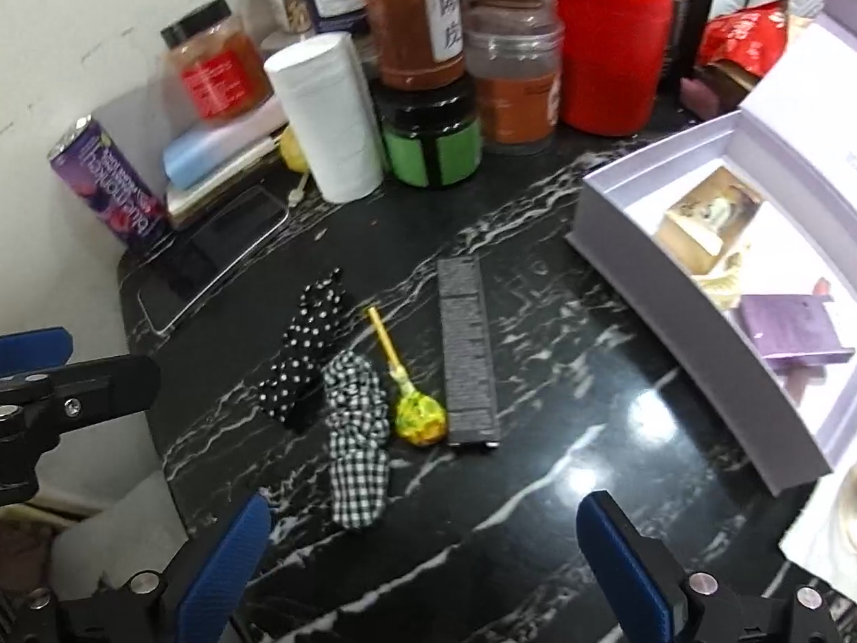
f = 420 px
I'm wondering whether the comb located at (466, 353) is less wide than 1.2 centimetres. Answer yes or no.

no

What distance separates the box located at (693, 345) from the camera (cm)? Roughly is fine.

21

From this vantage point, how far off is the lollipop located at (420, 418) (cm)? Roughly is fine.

21

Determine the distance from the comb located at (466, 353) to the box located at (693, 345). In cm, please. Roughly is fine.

13

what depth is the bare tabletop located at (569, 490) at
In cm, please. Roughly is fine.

21

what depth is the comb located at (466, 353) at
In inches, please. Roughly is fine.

9

